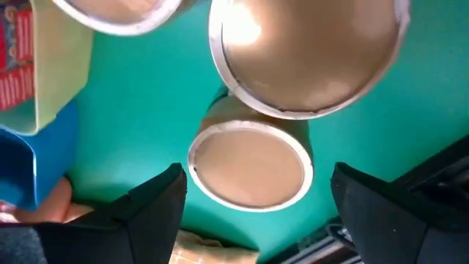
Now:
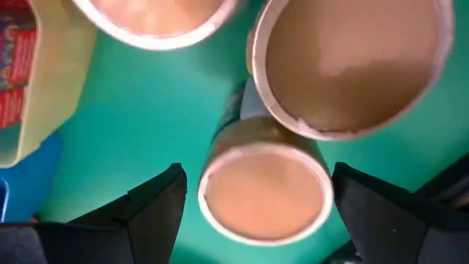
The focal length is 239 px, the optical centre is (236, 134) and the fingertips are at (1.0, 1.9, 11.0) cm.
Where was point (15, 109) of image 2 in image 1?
[31, 82]
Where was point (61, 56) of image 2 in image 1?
[62, 32]
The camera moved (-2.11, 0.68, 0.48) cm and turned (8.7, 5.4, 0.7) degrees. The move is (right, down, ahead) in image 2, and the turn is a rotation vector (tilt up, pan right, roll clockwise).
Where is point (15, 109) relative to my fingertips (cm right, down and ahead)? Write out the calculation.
Match in image 1: (31, 82)
Lens distortion: small
With the camera's turn undone = (31, 82) rotated by (-8.7, -5.4, -0.7) degrees = (-7, 119)
Parallax in x = -7 − 15 = -22 px
Pixels from centre = -7 − 236 = -243 px
Depth = (focal length × move right − pixels from centre × move ahead) ÷ parallax = (239 × (-2.11) − (-243) × 0.48) ÷ (-22) = (-504.29 − (-116.64)) ÷ (-22) = -387.65 ÷ (-22) = 17.6 cm
Right of the camera ≈ -16.5 cm
Down from the camera ≈ -1.9 cm
Offset = (right, down, depth) − fingertips = (-16.5, -1.9, 17.6) − (1.0, 1.9, 11.0) = (-17.5, -3.8, 6.6) cm
Between the fingers? no
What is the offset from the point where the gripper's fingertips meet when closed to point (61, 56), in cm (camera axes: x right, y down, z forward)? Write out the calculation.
Match in image 1: (62, 32)
Lens distortion: small
With the camera's turn undone = (62, 32) rotated by (-8.7, -5.4, -0.7) degrees = (34, 69)
Parallax in x = 34 − 61 = -27 px
Pixels from centre = 34 − 236 = -202 px
Depth = (focal length × move right − pixels from centre × move ahead) ÷ parallax = (239 × (-2.11) − (-202) × 0.48) ÷ (-27) = (-504.29 − (-96.96)) ÷ (-27) = -407.33 ÷ (-27) = 15.1 cm
Right of the camera ≈ -11.2 cm
Down from the camera ≈ -5.0 cm
Offset = (right, down, depth) − fingertips = (-11.2, -5.0, 15.1) − (1.0, 1.9, 11.0) = (-12.2, -6.9, 4.1) cm
Between the fingers? no
